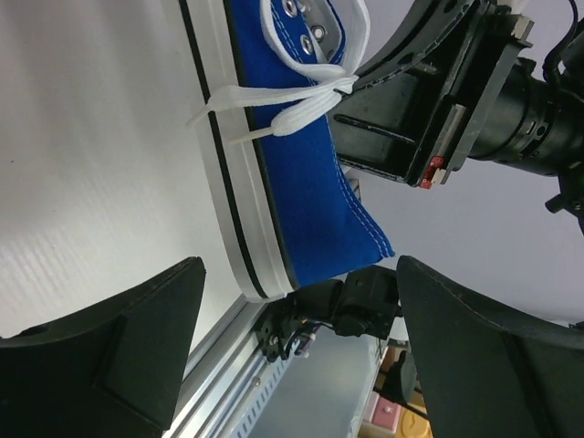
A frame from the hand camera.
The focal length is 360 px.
[request] What's the distance from my viewpoint to the point at 36,181?
[reply] The distance from the camera to the point at 36,181 is 21.0 cm.
[request] Is the point at 495,401 out past 4 cm from the camera?
[reply] Yep.
[request] How far does the camera sit from the point at 190,310?
[reply] The z-distance from the camera to the point at 190,310 is 13.1 cm.
[request] From the camera's point of view, is the point at 62,291 or the point at 153,221 farther away?
[reply] Between the point at 153,221 and the point at 62,291, the more distant from the lens is the point at 153,221.
[request] Estimate the distance between the camera and the point at 141,48.
[reply] The camera's distance to the point at 141,48 comes out to 26.6 cm.
